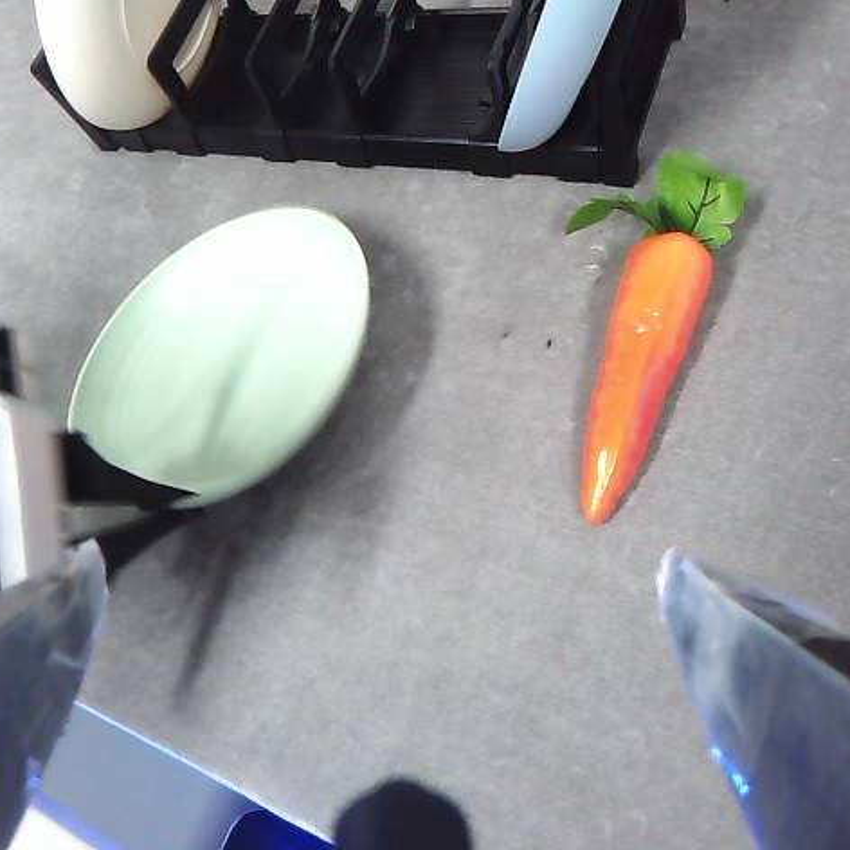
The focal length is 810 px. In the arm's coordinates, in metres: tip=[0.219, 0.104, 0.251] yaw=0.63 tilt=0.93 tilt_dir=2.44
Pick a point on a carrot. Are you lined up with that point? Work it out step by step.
Carrot: at (665, 283)
Spot straight below the gripper: (560, 762)
Error right in the image ≈ 0.071 m
Error up in the image ≈ 0.194 m
Image right, in the arm's axes = (cos(yaw), sin(yaw)) = (cos(0.63), sin(0.63)) = (0.808, 0.589)
Image up, in the arm's axes = (-sin(yaw), cos(yaw)) = (-0.589, 0.808)
Move = error right × image right + error up × image up = 0.071 × (0.808, 0.589) + 0.194 × (-0.589, 0.808) = (-0.057, 0.199) m
New position = tip + move = (0.219, 0.104) + (-0.057, 0.199) = (0.162, 0.303) m
Length of the move = √((-0.057)² + 0.199²) = 0.207 m
Lined up (within 0.02 m)? 0.207 ≥ 0.02, so no
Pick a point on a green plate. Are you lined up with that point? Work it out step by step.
Green plate: at (220, 364)
Spot straight below the gripper: (560, 762)
Error right in the image ≈ -0.180 m
Error up in the image ≈ 0.224 m
Image right, in the arm's axes = (cos(yaw), sin(yaw)) = (cos(0.63), sin(0.63)) = (0.808, 0.589)
Image up, in the arm's axes = (-sin(yaw), cos(yaw)) = (-0.589, 0.808)
Move = error right × image right + error up × image up = -0.180 × (0.808, 0.589) + 0.224 × (-0.589, 0.808) = (-0.277, 0.075) m
New position = tip + move = (0.219, 0.104) + (-0.277, 0.075) = (-0.058, 0.179) m
Length of the move = √((-0.277)² + 0.075²) = 0.287 m
Lined up (within 0.02 m)? 0.287 ≥ 0.02, so no
